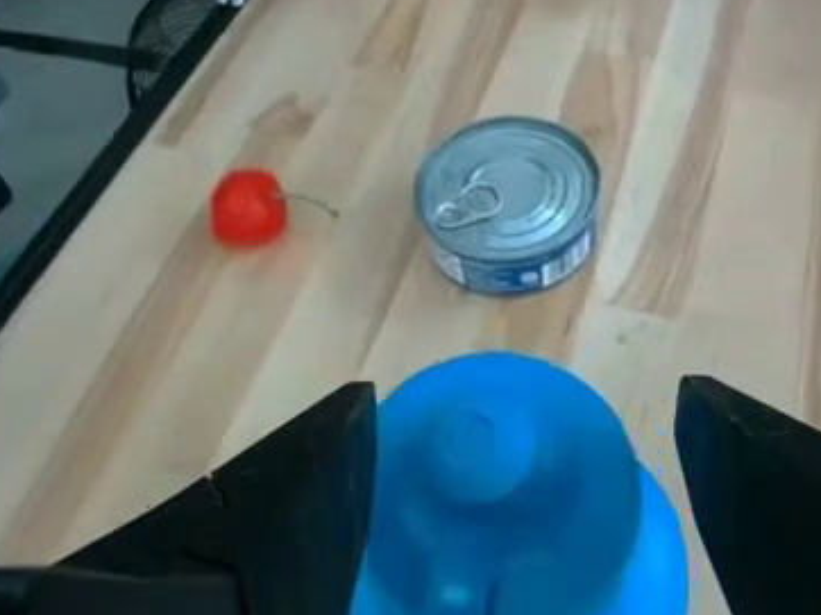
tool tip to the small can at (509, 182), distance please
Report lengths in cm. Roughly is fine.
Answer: approx. 24 cm
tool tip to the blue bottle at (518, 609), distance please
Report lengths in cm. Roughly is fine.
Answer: approx. 3 cm
